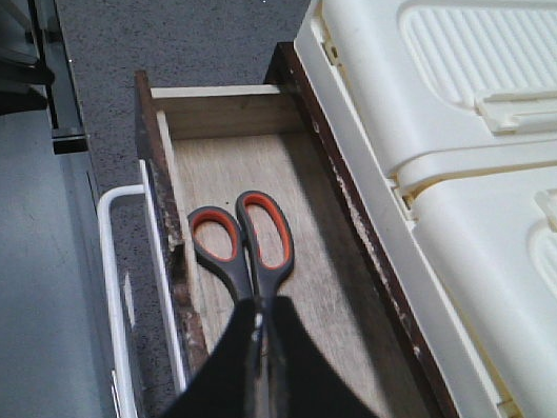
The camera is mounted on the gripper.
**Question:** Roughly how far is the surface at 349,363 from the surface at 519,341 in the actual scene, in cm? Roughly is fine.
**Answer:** 15

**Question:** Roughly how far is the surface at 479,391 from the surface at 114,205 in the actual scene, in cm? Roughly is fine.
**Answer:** 23

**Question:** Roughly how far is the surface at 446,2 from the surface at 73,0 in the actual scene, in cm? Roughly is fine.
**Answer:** 49

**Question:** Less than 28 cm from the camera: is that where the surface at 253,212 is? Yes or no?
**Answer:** No.

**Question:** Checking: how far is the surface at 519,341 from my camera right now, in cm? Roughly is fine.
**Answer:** 22

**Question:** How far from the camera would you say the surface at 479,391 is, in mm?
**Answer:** 236

